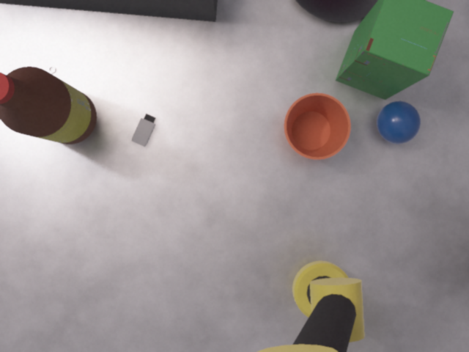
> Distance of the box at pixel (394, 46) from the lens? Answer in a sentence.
The scene depth at the box at pixel (394, 46) is 73.6 centimeters.
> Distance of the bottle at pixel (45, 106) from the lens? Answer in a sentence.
The scene depth at the bottle at pixel (45, 106) is 74.0 centimeters.
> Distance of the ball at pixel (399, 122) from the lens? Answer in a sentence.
The scene depth at the ball at pixel (399, 122) is 89.6 centimeters.
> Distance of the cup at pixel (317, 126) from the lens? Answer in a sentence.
The scene depth at the cup at pixel (317, 126) is 94.8 centimeters.
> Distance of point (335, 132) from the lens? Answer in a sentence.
The scene depth at point (335, 132) is 92.6 centimeters.
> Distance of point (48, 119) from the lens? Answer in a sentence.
The scene depth at point (48, 119) is 75.5 centimeters.
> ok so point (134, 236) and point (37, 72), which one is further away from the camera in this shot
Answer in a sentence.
Between point (37, 72) and point (134, 236), the one that lies farther from the camera is point (134, 236).
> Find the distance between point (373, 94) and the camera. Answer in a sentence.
The image puts point (373, 94) at a depth of 94.4 centimeters.
